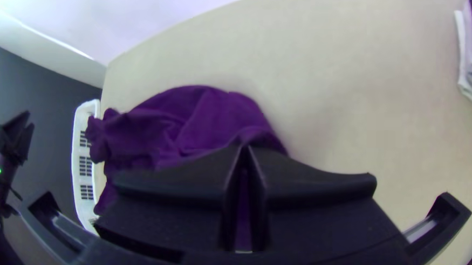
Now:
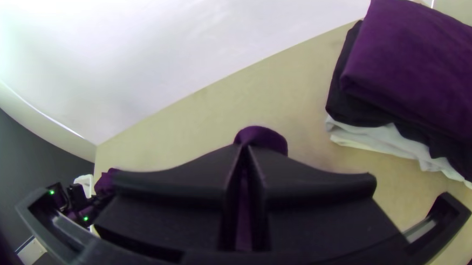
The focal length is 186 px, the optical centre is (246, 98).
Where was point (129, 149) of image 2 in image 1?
[159, 61]
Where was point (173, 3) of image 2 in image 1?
out of view
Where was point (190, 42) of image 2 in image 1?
out of view
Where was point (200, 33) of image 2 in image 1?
out of view
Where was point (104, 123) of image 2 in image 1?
[119, 36]
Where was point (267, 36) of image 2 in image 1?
out of view
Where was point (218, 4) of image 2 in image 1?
out of view
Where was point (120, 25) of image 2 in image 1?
out of view
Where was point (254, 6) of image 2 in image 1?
out of view
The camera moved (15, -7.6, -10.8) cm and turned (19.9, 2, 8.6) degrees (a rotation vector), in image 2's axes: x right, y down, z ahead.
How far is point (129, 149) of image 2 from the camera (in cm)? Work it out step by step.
Same point in image 1: (159, 61)
Lens distortion: too large to triangulate
Depth: about 44.8 cm
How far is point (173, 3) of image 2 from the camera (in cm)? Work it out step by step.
Same point in image 1: out of view, so can't triangulate
Depth: about 35.7 cm
